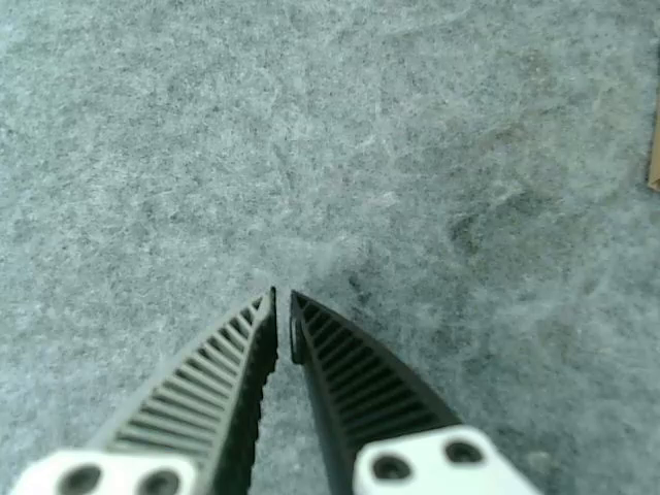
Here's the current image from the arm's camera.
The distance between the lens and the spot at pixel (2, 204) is 15.8cm.
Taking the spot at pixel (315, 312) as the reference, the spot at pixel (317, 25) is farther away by 4.6cm.
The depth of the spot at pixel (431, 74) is 16.9cm.
